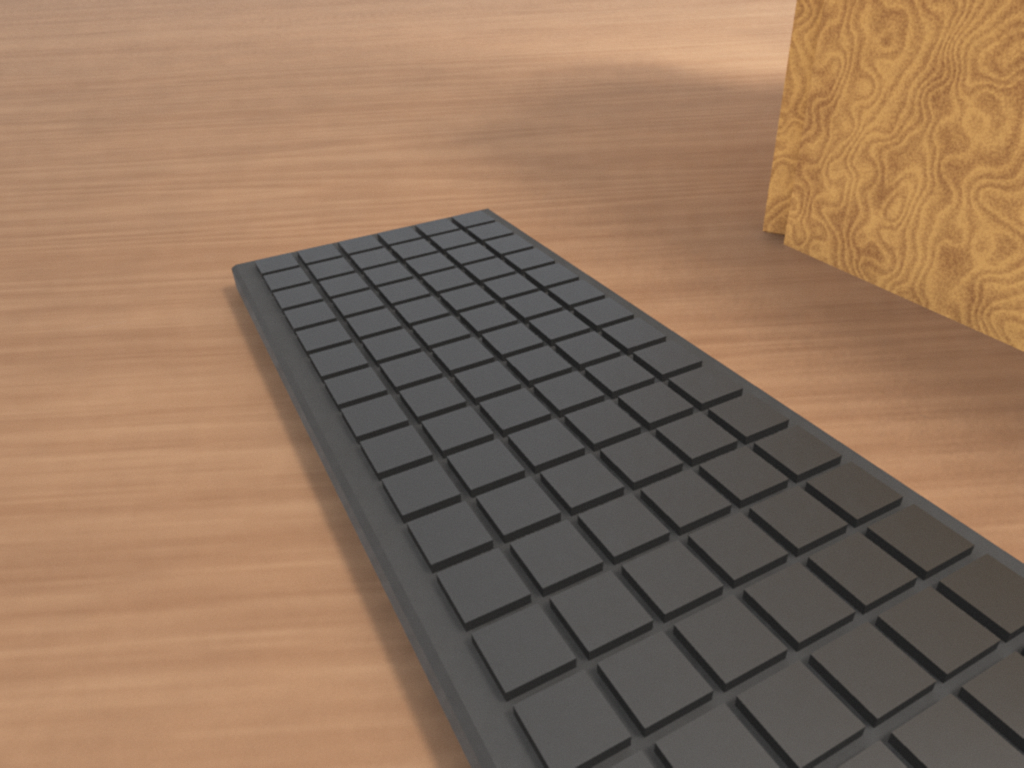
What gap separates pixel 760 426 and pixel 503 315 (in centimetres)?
10.4

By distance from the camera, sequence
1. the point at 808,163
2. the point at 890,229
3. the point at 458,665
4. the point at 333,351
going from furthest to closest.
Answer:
the point at 808,163 > the point at 890,229 > the point at 333,351 > the point at 458,665

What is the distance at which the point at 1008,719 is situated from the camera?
0.440ft

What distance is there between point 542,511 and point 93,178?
1.517ft

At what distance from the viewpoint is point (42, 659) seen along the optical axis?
0.17 meters

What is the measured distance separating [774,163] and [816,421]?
160 millimetres

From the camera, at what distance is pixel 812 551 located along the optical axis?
17.4 cm

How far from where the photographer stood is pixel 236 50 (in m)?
0.94

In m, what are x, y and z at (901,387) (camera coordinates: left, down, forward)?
(-0.133, 0.001, 0.253)

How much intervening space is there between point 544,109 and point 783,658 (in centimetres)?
53.7

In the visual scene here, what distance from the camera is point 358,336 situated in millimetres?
266

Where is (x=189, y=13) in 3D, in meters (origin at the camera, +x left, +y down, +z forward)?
(0.579, -0.665, 1.328)

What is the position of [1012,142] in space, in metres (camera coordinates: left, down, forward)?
(-0.170, -0.082, 0.251)

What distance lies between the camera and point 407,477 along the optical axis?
19.8 cm

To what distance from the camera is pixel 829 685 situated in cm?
14.5

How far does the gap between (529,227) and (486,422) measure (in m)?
0.19

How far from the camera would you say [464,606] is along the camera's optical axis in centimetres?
16.1

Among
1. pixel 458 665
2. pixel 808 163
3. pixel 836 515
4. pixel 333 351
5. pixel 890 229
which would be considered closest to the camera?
pixel 458 665

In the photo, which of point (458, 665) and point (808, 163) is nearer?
point (458, 665)

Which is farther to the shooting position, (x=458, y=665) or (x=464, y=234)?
(x=464, y=234)

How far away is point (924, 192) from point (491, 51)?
67.0 centimetres

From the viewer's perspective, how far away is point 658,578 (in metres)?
0.17

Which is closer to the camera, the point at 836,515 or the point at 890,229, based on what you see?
the point at 836,515
